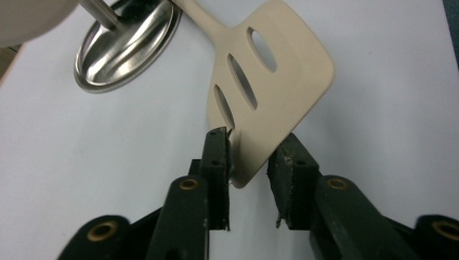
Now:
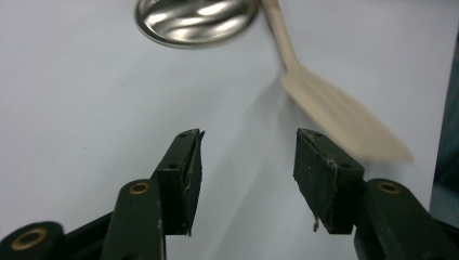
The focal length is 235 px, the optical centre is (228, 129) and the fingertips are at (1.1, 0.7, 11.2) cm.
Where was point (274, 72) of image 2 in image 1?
[210, 67]
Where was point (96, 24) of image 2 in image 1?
[48, 105]
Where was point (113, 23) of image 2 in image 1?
[61, 96]
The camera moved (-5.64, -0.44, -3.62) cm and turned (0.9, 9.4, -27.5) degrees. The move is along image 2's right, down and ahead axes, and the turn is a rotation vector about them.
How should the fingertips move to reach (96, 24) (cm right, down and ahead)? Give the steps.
Match in image 1: (48, 105)
Lens distortion: small
Without the rotation = (48, 105) rotated by (-0.9, -9.4, 27.5) degrees = (17, 3)
Shift in x = 17 - 96 = -79 px
Pixels from centre = 17 - 228 = -211 px
Depth = (focal length × move right - pixels from centre × move ahead) / shift = (235 × (-5.64) - (-211) × (-3.62)) / (-79) = (-1325.4 - 763.82) / (-79) = -2089.22 / (-79) = 26.4 cm
Right of the camera ≈ -14.9 cm
Down from the camera ≈ -12.0 cm
From the fingertips = (right, down, depth) - fingertips = (-14.9, -12.0, 26.4) - (1.1, 0.7, 11.2) = (-16.0, -12.7, 15.2) cm
Would closing now pinch that exact spot? no
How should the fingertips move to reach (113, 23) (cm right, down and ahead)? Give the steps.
Match in image 1: (61, 96)
Lens distortion: small
Without the rotation = (61, 96) rotated by (-0.9, -9.4, 27.5) degrees = (37, 3)
Shift in x = 37 - 113 = -76 px
Pixels from centre = 37 - 228 = -191 px
Depth = (focal length × move right - pixels from centre × move ahead) / shift = (235 × (-5.64) - (-191) × (-3.62)) / (-76) = (-1325.4 - 691.42) / (-76) = -2016.82 / (-76) = 26.5 cm
Right of the camera ≈ -13.2 cm
Down from the camera ≈ -12.1 cm
From the fingertips = (right, down, depth) - fingertips = (-13.2, -12.1, 26.5) - (1.1, 0.7, 11.2) = (-14.3, -12.8, 15.3) cm
Would closing now pinch that exact spot? no
